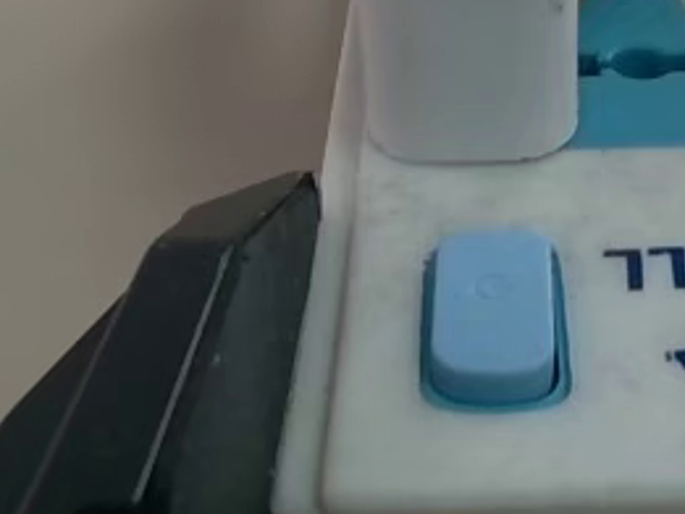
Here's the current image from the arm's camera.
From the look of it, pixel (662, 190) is 0.11 m from the camera.
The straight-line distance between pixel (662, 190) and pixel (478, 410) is 0.04 m.
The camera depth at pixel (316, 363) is 0.10 m.
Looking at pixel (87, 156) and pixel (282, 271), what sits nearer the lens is pixel (282, 271).
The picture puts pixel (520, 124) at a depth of 0.11 m.
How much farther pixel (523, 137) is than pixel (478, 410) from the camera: 0.02 m.
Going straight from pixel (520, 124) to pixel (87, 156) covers 0.09 m.
